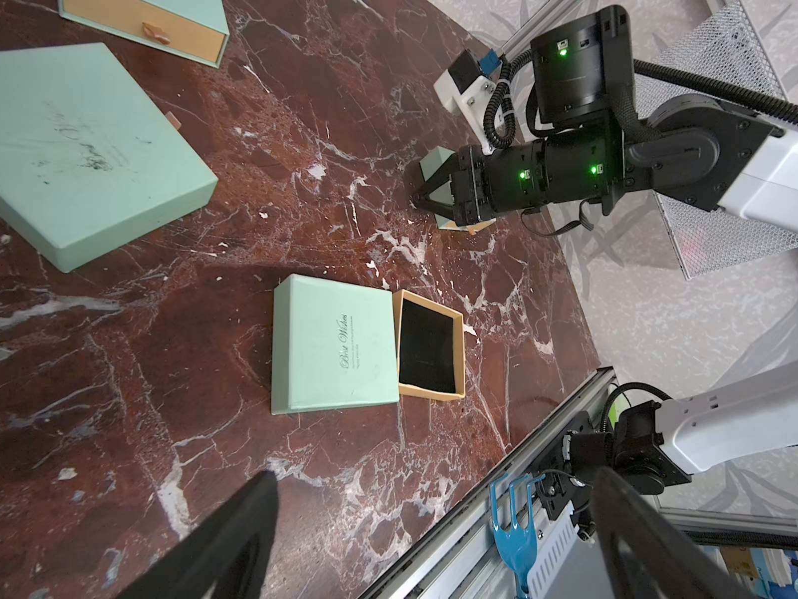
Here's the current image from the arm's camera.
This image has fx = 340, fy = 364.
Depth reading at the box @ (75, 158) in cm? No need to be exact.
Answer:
18
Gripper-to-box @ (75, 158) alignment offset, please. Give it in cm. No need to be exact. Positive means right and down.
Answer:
-19, -7
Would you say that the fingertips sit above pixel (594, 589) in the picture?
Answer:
yes
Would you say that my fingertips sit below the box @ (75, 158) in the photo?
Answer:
yes
